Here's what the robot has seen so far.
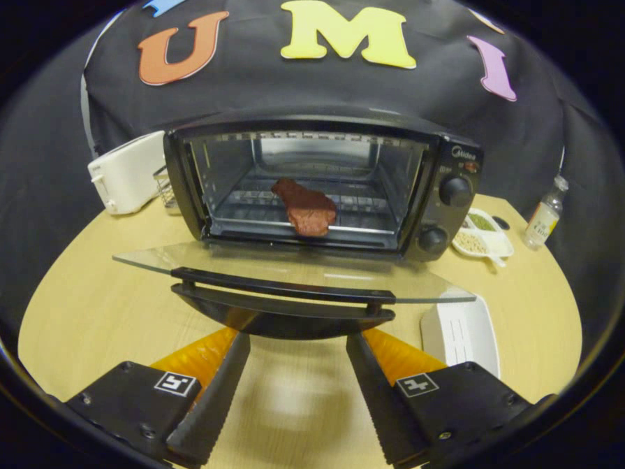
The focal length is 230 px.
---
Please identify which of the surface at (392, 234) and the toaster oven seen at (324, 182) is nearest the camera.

surface at (392, 234)

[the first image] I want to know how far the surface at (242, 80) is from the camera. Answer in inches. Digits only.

16.7

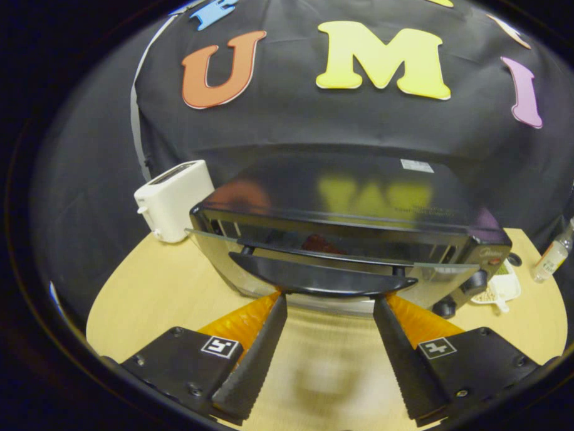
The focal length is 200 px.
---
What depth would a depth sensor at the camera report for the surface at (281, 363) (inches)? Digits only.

7.9

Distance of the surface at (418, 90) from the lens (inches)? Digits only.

12.8

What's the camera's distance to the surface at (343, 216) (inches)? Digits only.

6.1

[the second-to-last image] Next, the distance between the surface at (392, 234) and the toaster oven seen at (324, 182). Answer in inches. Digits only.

7.4

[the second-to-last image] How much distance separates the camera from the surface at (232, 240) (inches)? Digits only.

11.2

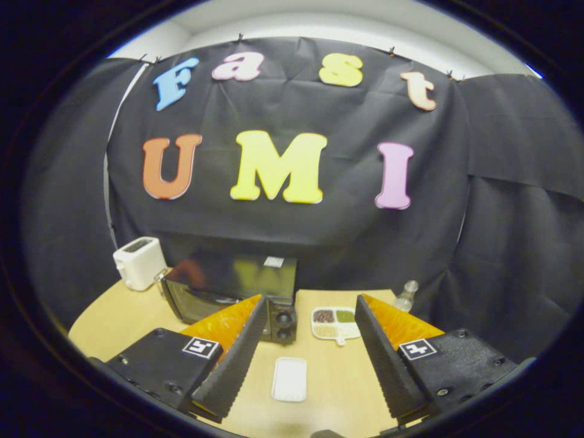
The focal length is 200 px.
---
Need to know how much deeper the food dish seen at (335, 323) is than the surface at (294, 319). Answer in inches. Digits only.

5.1

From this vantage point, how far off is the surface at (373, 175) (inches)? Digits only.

27.4

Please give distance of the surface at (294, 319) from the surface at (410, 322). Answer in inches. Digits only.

13.6

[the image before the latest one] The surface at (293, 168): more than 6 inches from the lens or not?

yep

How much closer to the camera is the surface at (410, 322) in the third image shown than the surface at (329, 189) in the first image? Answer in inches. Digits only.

11.0

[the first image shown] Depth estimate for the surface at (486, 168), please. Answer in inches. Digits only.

21.1

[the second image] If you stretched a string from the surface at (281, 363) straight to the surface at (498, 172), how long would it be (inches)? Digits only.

29.5

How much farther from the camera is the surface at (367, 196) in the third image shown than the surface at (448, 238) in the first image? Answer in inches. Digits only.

18.8

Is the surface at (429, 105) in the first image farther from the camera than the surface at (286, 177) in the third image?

nope

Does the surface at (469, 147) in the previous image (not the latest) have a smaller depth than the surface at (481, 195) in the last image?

yep

